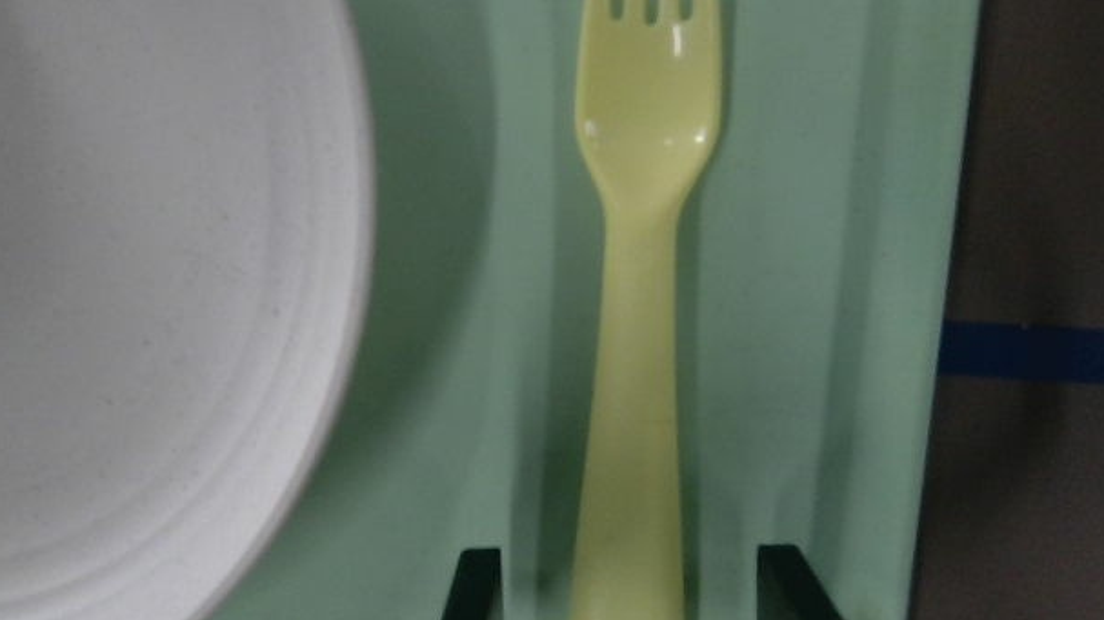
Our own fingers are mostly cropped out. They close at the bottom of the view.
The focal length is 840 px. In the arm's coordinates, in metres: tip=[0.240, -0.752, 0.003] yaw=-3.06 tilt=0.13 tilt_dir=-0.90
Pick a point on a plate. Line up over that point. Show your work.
Plate: at (175, 144)
Going straight down, the gripper lands at: (628, 595)
Offset right in the picture ≈ -0.082 m
Offset up in the picture ≈ 0.087 m
Picture right, in the arm's axes = (cos(yaw), sin(yaw)) = (cos(-3.06), sin(-3.06)) = (-0.997, -0.082)
Picture up, in the arm's axes = (-sin(yaw), cos(yaw)) = (0.082, -0.997)
Move = offset right × picture right + offset up × picture up = -0.082 × (-0.997, -0.082) + 0.087 × (0.082, -0.997) = (0.089, -0.080) m
Goal = tip + move = (0.240, -0.752) + (0.089, -0.080) = (0.329, -0.832) m
Distance to move = √(0.089² + (-0.080)²) = 0.120 m
Lined up to begin with (within 0.02 m)? 0.120 ≥ 0.02, so no
